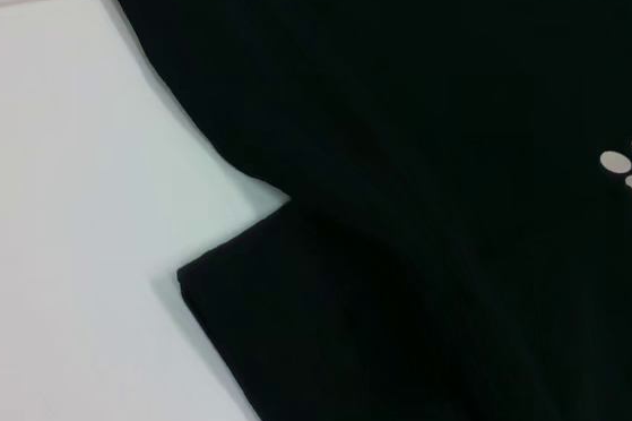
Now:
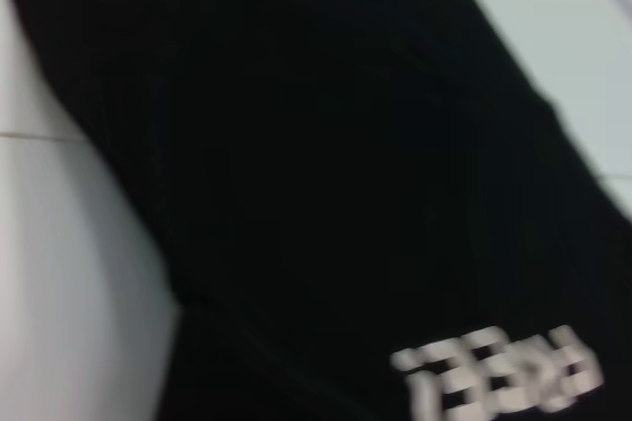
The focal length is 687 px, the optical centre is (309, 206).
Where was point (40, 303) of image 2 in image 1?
[116, 188]
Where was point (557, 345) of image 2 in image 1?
out of view
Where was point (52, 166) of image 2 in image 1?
[99, 26]
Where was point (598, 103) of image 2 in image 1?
out of view
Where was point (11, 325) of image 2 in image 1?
[88, 218]
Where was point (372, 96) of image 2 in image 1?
out of view
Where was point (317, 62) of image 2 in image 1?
out of view
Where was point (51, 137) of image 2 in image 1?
out of view
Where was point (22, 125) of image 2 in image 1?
out of view
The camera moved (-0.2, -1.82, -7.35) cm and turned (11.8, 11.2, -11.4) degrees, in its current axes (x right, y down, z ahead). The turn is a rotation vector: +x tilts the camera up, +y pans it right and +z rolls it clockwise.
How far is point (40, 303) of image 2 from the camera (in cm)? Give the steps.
Same point in image 1: (116, 188)
Lens distortion: small
Without the rotation = (116, 188) rotated by (-11.8, -11.2, 11.4) degrees = (-48, 279)
Shift in x = -48 - 40 = -88 px
Pixels from centre = -48 - 309 = -357 px
Depth = (focal length × move right - pixels from centre × move ahead) / shift = (687 × (-0.2) - (-357) × (-7.35)) / (-88) = (-137.4 - 2623.95) / (-88) = -2761.35 / (-88) = 31.4 cm
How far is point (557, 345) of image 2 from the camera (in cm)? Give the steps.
Same point in image 1: out of view, so can't triangulate
Estimated depth ≈ 46.4 cm
